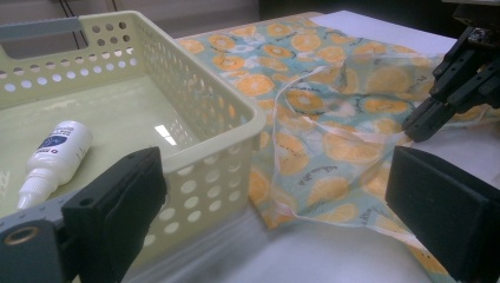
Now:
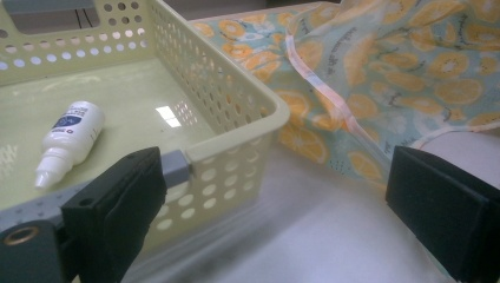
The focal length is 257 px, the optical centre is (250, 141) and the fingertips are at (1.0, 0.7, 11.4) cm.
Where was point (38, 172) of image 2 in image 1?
[21, 194]
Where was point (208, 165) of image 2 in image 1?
[186, 177]
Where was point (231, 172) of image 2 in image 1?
[213, 183]
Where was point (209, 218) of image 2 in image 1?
[195, 232]
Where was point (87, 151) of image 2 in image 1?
[74, 170]
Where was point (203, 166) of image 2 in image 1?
[181, 178]
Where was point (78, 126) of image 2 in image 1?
[64, 145]
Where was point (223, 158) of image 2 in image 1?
[202, 168]
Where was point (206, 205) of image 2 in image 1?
[191, 218]
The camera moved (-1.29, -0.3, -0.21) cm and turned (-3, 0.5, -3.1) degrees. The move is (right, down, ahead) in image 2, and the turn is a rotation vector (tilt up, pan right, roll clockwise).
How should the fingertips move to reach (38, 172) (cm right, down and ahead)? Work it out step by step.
Match in image 1: (21, 194)
Lens distortion: small
Without the rotation = (21, 194) rotated by (3, -0.5, 3.1) degrees = (17, 168)
Parallax in x = 17 - 38 = -21 px
Pixels from centre = 17 - 250 = -233 px
Depth = (focal length * move right - pixels from centre * move ahead) / parallax = (257 * (-1.29) - (-233) * (-0.21)) / (-21) = (-331.53 - 48.93) / (-21) = -380.46 / (-21) = 18.1 cm
Right of the camera: about -15.1 cm
Down from the camera: about 2.2 cm
Offset = (right, down, depth) - fingertips = (-15.1, 2.2, 18.1) - (1.0, 0.7, 11.4) = (-16.1, 1.5, 6.7) cm
Would the fingertips close on that exact spot? no
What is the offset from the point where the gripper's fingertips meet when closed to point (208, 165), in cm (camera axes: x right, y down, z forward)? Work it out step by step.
Match in image 1: (186, 177)
Lens distortion: small
Without the rotation = (186, 177) rotated by (3, -0.5, 3.1) degrees = (182, 160)
Parallax in x = 182 - 208 = -26 px
Pixels from centre = 182 - 250 = -68 px
Depth = (focal length * move right - pixels from centre * move ahead) / parallax = (257 * (-1.29) - (-68) * (-0.21)) / (-26) = (-331.53 - 14.28) / (-26) = -345.81 / (-26) = 13.3 cm
Right of the camera = (x - centre x) * depth / focal length = (208 - 250) * 13.3 / 257 = -2.2 cm
Down from the camera = (y - centre y) * depth / focal length = (165 - 141) * 13.3 / 257 = 1.2 cm
Offset = (right, down, depth) - fingertips = (-2.2, 1.2, 13.3) - (1.0, 0.7, 11.4) = (-3.2, 0.5, 1.9) cm
Would the fingertips close on that exact spot? no
